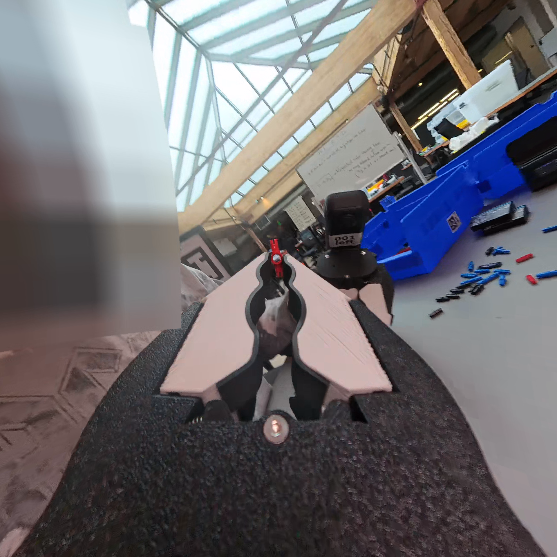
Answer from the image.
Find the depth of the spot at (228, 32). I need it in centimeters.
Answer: about 459.7 cm
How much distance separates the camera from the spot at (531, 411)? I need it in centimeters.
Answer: about 14.6 cm
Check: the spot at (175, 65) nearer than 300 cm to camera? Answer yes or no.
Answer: no
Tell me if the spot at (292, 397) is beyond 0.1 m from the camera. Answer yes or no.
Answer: yes
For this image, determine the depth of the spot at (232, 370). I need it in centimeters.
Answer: about 6.8 cm
